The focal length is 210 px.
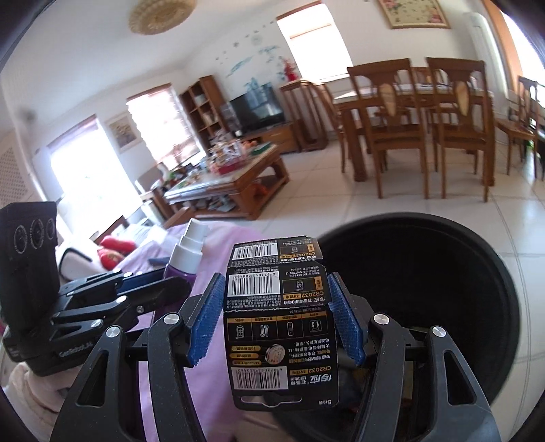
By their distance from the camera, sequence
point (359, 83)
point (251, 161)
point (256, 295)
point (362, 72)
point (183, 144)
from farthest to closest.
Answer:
1. point (183, 144)
2. point (359, 83)
3. point (251, 161)
4. point (362, 72)
5. point (256, 295)

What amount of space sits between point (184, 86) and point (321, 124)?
3218mm

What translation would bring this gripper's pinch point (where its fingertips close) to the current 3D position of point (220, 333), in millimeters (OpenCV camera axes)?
(-60, 82, 81)

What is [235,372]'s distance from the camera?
0.09m

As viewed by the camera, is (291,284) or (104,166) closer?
(291,284)

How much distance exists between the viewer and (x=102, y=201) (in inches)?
101.51

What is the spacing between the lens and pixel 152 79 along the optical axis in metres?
2.98

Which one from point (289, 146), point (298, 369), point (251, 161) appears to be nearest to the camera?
point (298, 369)

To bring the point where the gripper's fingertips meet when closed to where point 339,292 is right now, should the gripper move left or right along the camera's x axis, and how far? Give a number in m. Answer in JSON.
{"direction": "right", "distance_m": 0.031}

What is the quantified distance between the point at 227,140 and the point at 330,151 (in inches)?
79.69

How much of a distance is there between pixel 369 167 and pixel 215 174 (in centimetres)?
159.1

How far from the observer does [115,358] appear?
0.05 metres

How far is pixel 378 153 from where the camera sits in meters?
1.70

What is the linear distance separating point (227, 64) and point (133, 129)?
2115 mm

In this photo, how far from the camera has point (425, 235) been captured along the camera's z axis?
21.4 centimetres

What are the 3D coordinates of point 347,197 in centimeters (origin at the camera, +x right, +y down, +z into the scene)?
(62.2, -26.1, 168.1)

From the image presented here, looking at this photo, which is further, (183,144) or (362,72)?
(183,144)

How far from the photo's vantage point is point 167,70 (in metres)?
3.18

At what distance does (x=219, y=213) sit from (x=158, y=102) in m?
3.13

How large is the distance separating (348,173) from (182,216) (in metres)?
1.63

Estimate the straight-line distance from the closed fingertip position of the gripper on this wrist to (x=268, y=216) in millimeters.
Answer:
1780

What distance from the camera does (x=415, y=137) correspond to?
1118mm

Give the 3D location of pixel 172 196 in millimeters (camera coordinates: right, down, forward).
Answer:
(-1275, -399, 2418)

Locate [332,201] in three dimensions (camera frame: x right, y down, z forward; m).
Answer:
(0.494, -0.227, 1.723)

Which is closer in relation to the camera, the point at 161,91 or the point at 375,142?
the point at 375,142

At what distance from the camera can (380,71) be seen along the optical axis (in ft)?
2.82

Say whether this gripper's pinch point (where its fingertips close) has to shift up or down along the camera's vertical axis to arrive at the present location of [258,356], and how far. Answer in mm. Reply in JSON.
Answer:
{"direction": "down", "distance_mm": 27}
